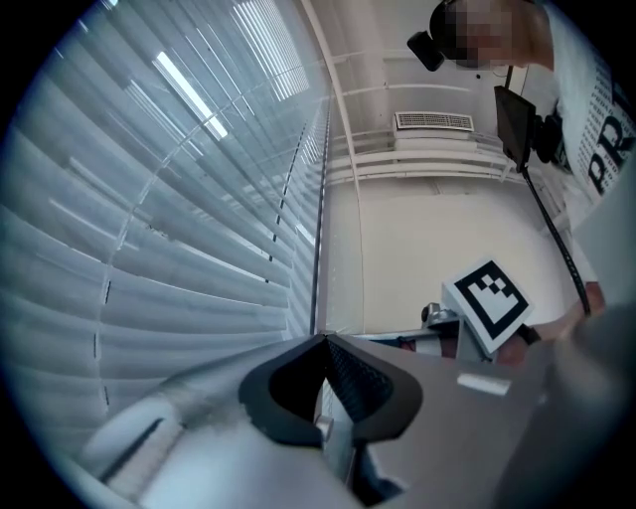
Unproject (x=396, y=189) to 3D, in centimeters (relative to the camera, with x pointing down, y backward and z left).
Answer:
(-88.2, -178.5, -101.8)

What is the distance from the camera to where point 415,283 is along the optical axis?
1.35 metres

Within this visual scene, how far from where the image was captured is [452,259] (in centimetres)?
133.0

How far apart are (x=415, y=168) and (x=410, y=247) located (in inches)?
36.76

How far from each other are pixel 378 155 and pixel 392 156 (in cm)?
15.8

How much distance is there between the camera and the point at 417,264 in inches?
55.16

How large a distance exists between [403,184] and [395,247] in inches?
39.26

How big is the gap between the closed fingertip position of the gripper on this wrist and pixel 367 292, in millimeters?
1408

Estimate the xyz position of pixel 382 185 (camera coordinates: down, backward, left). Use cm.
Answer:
(-95.3, -184.8, -84.7)

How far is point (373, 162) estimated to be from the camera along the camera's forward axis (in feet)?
4.89

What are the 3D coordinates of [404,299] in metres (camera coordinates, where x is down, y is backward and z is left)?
(0.436, -1.324, -0.834)

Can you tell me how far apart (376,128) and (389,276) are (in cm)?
192.0

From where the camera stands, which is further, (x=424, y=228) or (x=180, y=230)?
(x=424, y=228)

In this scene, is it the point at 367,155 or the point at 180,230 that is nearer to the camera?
the point at 180,230

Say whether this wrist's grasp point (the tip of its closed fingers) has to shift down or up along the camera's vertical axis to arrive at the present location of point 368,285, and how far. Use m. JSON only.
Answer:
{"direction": "down", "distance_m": 0.249}

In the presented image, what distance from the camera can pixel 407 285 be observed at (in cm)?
135.8

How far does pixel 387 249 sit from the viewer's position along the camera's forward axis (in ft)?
4.99

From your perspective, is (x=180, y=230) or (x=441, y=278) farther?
(x=441, y=278)

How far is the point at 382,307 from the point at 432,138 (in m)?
1.98

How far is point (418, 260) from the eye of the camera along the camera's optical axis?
1.41 metres

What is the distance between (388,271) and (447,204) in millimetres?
1301

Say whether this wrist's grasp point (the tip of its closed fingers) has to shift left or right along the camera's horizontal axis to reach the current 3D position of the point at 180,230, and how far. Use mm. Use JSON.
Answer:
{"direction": "left", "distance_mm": 123}

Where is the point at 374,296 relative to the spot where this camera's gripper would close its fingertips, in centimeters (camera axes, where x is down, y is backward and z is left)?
(35.1, -127.4, -52.1)

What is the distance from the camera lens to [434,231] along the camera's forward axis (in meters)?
1.48

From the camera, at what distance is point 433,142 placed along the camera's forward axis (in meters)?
1.23
